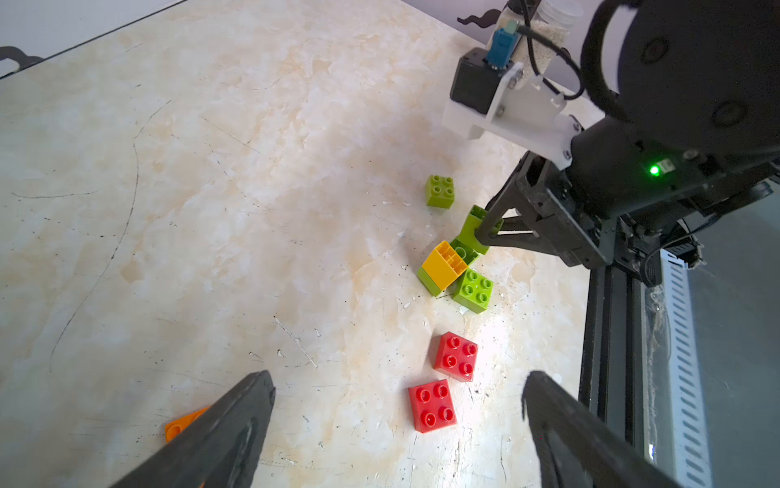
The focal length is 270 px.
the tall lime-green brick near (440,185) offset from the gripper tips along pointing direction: 26.5 centimetres.
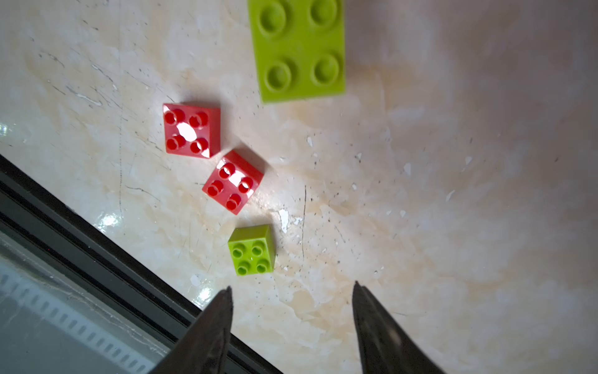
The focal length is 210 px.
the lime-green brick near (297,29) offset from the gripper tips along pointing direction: 3.9 centimetres.
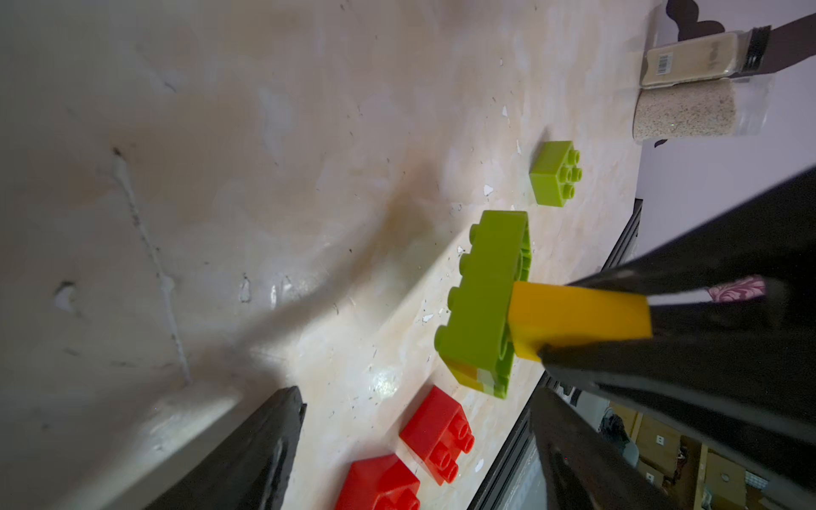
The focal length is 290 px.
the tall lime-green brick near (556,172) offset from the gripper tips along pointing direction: 13.0 centimetres.
